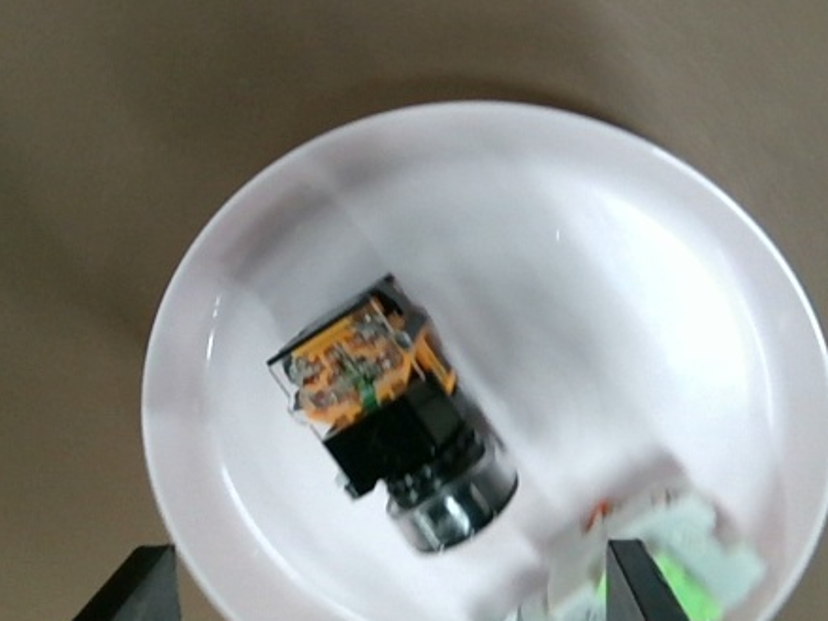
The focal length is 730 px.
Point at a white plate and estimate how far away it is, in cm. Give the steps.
Pixel: (629, 328)
Edges: (197, 579), (773, 247)
Size in pixels = √((773 − 197)² + (579 − 247)²) = 665 px
Actual size ≈ 18.3 cm
Depth = focal length × actual size / size in pixels = 730 × 18.3 / 665 = 20.1 cm
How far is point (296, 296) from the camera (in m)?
0.20
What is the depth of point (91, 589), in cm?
23.9
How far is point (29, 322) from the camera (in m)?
0.21
